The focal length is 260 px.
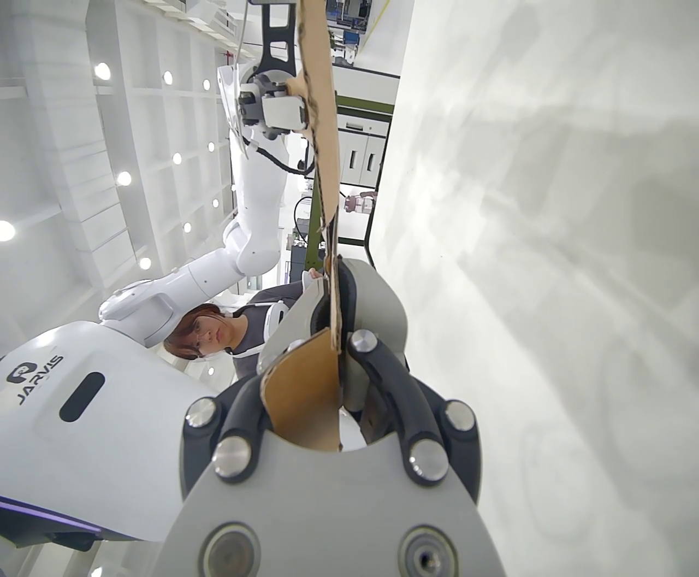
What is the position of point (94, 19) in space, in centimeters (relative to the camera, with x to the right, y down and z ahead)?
(-356.9, -373.5, 326.0)

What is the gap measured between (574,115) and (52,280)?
5.646 m

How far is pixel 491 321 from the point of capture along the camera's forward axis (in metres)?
0.227

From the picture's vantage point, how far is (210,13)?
4418 millimetres

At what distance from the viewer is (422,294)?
0.379m

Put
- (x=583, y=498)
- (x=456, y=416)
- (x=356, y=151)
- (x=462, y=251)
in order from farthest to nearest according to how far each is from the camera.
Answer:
(x=356, y=151) > (x=462, y=251) > (x=583, y=498) > (x=456, y=416)

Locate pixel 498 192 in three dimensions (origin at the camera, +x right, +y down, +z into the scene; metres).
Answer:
(0.144, -0.076, 0.228)

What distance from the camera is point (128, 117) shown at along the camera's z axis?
4.171 m

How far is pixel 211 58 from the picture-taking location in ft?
18.684

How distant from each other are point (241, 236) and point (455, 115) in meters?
0.416

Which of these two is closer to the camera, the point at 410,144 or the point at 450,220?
the point at 450,220

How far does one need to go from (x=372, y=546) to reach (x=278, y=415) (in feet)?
0.125

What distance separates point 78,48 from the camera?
10.481 ft

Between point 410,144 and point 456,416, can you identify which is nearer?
point 456,416

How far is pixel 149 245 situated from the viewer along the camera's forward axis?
16.917 feet

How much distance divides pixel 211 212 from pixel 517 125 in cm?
763.8

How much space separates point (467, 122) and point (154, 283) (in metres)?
0.624

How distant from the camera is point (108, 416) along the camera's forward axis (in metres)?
0.319

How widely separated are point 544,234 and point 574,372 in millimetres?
94

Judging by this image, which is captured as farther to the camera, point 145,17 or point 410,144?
point 145,17

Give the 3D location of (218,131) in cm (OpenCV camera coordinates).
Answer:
(-305.8, -363.7, 644.1)

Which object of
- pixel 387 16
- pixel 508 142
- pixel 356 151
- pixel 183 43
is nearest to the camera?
pixel 508 142

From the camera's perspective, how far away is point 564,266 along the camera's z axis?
0.159m
